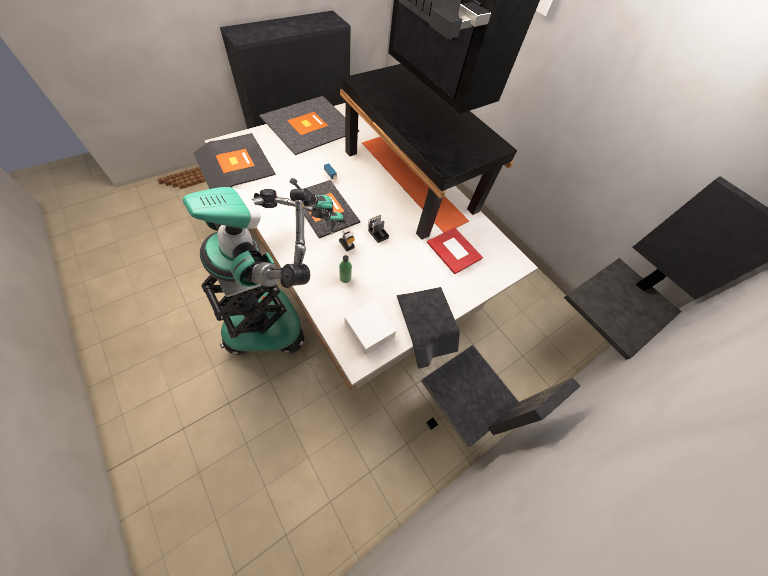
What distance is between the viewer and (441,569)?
3.581 feet

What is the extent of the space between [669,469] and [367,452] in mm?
1794

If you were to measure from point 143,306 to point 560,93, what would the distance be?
138.65 inches

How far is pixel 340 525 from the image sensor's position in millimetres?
2004

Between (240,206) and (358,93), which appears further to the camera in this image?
(358,93)

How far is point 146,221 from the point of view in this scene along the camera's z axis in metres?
2.991

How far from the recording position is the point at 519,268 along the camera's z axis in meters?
2.211

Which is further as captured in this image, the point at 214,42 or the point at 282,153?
the point at 214,42

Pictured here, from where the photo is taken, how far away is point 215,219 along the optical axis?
1.371m

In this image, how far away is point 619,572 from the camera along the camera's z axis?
23.26 inches

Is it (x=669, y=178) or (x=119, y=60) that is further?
(x=119, y=60)

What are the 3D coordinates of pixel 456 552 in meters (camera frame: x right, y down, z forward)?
(0.251, 0.914, 1.133)

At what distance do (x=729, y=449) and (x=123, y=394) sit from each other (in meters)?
2.979

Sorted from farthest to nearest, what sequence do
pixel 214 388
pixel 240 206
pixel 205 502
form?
1. pixel 214 388
2. pixel 205 502
3. pixel 240 206

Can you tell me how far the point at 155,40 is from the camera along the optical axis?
99.03 inches

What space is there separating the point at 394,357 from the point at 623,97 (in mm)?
2153

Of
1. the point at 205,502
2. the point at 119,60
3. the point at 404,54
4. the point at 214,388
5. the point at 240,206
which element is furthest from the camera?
the point at 119,60

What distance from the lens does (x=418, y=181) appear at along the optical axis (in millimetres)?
2534

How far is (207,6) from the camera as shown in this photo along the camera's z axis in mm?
2536

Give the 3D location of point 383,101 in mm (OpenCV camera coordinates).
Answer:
(-3, -1183, 2079)

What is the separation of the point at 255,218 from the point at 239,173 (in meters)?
1.129

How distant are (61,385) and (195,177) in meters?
2.121

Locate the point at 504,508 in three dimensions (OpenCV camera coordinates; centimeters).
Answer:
(44.0, 80.5, 119.7)
